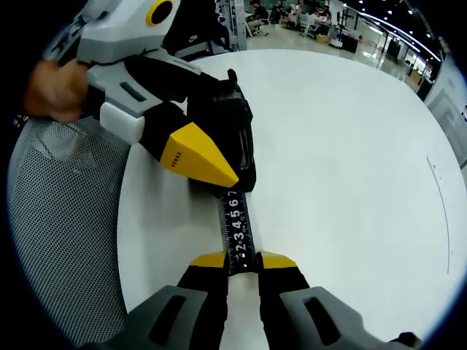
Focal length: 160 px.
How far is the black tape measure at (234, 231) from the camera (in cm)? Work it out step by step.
Physical size ≈ 2.2 cm
Endpoints: (222, 234), (250, 229)
Size in the image = √((250 − 222)² + (234 − 229)²) = 28 px
Depth = focal length × physical size / size in the image = 160 × 2.2 / 28 = 12.6 cm
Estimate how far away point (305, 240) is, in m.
0.126
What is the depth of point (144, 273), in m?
0.120
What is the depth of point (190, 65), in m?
0.125
